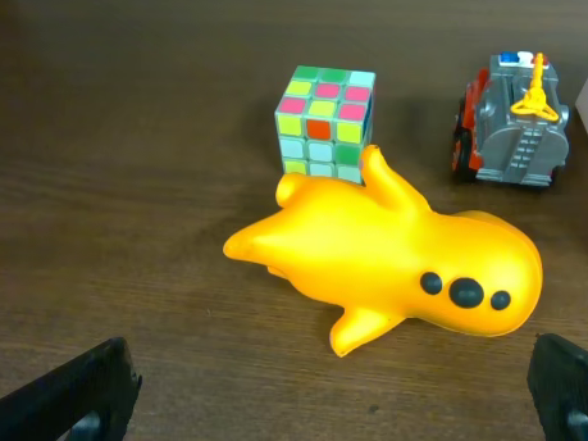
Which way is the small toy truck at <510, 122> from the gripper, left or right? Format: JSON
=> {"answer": "right"}
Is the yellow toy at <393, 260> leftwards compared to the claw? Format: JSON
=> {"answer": false}
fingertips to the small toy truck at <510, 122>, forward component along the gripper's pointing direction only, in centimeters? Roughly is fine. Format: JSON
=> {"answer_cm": 15}
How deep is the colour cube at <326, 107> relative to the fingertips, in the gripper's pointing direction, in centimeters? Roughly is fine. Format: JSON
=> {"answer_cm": 19}
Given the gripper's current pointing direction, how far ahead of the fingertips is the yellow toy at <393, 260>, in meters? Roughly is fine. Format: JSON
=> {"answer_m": 0.09}
